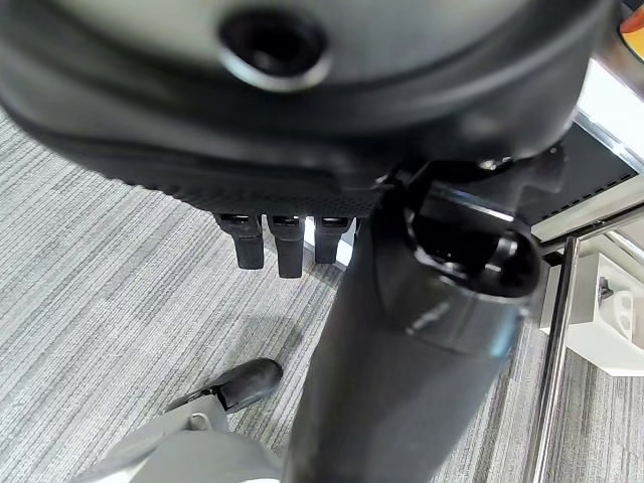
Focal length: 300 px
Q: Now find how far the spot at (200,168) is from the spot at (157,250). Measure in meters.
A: 0.65 m.
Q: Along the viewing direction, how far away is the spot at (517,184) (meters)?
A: 0.06 m.
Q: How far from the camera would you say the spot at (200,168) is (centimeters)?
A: 6 cm.
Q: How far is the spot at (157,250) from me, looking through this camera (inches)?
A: 24 in.
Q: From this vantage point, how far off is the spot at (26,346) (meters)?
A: 0.52 m.
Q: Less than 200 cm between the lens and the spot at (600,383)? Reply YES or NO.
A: YES.
